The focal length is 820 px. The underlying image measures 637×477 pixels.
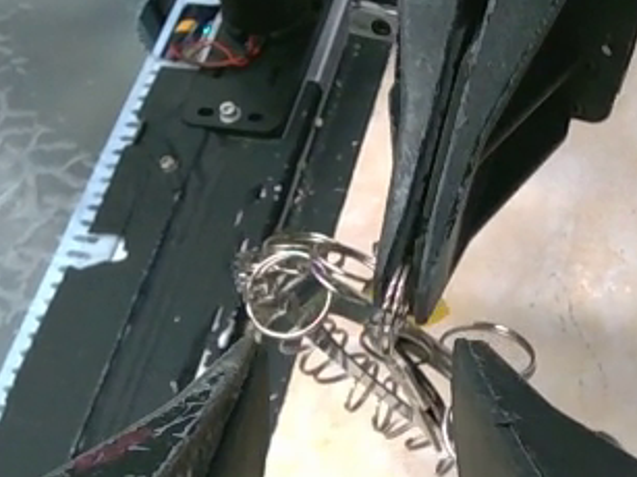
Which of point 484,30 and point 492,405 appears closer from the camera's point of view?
point 492,405

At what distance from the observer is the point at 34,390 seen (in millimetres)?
465

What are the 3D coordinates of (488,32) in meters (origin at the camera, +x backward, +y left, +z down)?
(-0.167, -0.035, -0.043)

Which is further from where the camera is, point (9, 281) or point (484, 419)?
point (9, 281)

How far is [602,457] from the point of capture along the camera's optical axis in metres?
0.09

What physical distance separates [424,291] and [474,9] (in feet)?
0.20

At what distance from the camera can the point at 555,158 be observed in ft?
1.52

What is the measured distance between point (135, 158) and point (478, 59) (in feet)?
1.29

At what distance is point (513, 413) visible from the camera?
10.2 cm

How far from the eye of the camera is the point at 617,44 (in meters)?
0.20

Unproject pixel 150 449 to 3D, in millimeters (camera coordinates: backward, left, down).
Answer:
(-94, 19, 24)

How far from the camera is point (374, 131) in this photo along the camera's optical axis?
0.51m

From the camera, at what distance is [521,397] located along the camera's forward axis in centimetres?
10.9

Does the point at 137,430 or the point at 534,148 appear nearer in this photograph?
the point at 137,430

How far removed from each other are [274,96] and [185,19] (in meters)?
0.11

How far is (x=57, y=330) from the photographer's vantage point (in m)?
0.48

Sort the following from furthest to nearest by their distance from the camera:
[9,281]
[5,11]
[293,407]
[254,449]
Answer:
[5,11] → [9,281] → [293,407] → [254,449]

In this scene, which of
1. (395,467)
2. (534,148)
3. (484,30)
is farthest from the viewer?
(395,467)

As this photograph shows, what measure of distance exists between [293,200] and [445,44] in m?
0.33

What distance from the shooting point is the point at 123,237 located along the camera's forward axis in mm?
504

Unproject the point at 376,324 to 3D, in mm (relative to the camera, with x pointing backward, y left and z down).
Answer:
(-183, -13, 19)

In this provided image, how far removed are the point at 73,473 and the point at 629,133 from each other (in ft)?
1.42

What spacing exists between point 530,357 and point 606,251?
75mm
